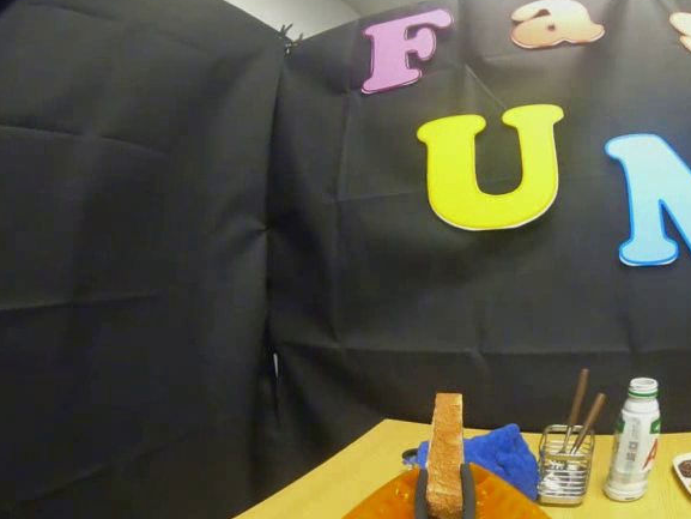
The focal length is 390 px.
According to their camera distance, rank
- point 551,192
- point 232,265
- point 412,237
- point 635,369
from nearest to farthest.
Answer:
point 635,369
point 551,192
point 412,237
point 232,265

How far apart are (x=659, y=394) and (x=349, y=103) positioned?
3.542 feet

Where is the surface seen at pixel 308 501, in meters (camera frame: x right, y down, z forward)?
(-0.081, 0.395, 0.474)

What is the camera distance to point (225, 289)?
0.967 meters

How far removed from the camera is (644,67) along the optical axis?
1.880ft

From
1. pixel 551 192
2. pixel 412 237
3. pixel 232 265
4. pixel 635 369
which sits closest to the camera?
pixel 635 369

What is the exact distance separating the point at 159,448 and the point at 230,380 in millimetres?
280

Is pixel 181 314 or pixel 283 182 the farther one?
pixel 283 182

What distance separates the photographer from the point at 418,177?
84.7 centimetres

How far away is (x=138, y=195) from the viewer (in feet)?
2.620

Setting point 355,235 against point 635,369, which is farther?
point 355,235

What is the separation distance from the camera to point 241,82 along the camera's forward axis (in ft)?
3.374

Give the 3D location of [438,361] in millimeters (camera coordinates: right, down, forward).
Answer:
(189, 241, 769)

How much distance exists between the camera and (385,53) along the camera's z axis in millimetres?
976

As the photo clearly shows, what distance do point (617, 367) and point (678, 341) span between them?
134 mm

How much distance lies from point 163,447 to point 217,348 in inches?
12.35

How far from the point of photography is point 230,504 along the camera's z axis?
82.0 cm

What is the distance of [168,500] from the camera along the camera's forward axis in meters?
0.696

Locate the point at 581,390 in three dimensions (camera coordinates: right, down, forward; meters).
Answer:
(0.328, 0.209, 0.451)

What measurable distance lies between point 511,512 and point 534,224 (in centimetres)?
70.3

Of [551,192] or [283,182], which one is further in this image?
[283,182]

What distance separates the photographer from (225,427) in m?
0.886

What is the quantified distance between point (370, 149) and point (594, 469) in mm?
905
